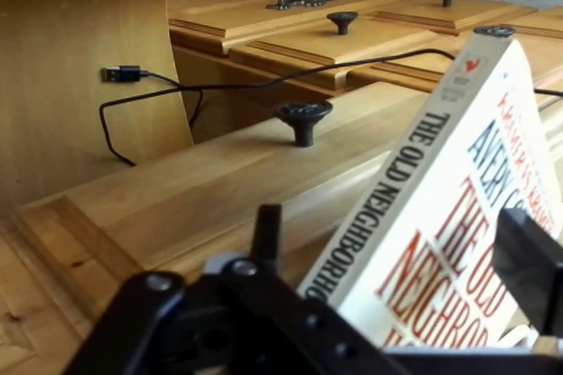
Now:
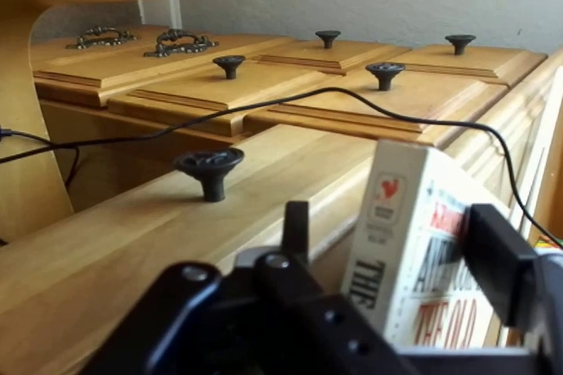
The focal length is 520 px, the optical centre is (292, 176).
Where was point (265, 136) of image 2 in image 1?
[362, 92]
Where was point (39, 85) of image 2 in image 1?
[173, 32]
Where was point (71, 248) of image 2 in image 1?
[184, 172]
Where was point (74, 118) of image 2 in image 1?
[201, 63]
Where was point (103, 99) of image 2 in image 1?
[225, 48]
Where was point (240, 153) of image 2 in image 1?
[329, 106]
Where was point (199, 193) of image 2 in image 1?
[292, 138]
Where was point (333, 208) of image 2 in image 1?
hidden
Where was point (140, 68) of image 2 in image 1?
[261, 20]
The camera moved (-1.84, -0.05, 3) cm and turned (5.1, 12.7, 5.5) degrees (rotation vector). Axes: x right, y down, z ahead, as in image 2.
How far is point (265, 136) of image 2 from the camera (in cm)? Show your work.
In image 1: (362, 92)
Lens distortion: small
Without the rotation = (362, 92) rotated by (-5.1, -12.7, -5.5) degrees = (240, 139)
Disparity in x = 240 - 265 = -25 px
Pixels from centre = 240 - 292 = -52 px
Depth = (focal length * move right - pixels from centre * move ahead) / disparity = (520 * (-1.84) - (-52) * 3) / (-25) = (-956.8 - (-156)) / (-25) = -800.8 / (-25) = 32.0 cm
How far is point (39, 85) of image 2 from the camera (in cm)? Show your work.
In image 1: (173, 32)
Lens distortion: small
Without the rotation = (173, 32) rotated by (-5.1, -12.7, -5.5) degrees = (35, 90)
Disparity in y = 90 - 85 = 5 px, too small to triangulate
Depth by eye: about 51.3 cm
